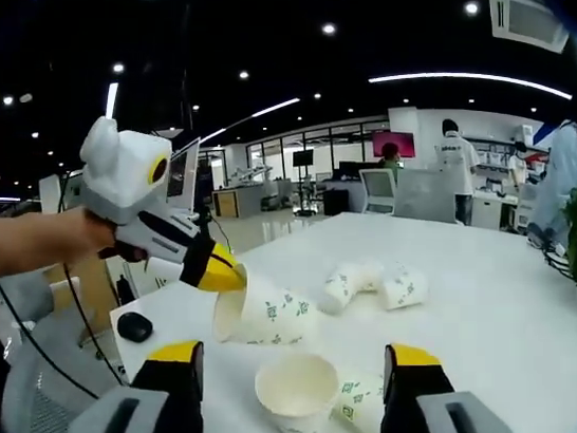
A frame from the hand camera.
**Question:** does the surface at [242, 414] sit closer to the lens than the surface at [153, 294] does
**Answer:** Yes.

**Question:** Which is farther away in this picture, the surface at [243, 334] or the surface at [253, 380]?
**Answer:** The surface at [253, 380].

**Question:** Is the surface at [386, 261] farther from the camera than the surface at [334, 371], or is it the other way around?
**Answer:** The surface at [386, 261].

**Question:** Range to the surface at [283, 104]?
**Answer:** Around 420.7 cm.

